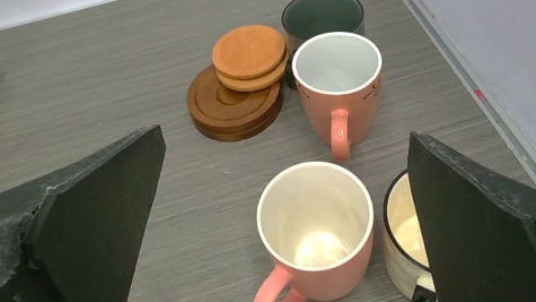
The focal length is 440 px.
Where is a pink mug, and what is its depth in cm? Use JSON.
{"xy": [315, 213], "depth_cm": 36.1}
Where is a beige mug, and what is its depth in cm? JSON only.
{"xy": [405, 253], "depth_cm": 30.6}
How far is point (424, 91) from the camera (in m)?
0.51
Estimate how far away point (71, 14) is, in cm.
70.6
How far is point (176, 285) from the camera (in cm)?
38.8
